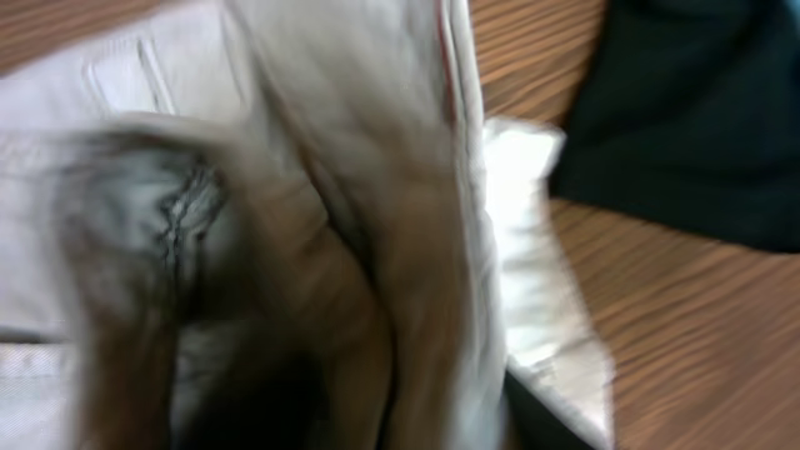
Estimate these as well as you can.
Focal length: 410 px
Where's the beige cloth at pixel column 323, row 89 relative to you, gripper frame, all three ways in inches?
I'd say 1 in to the left, 2 in up and 3 in forward.
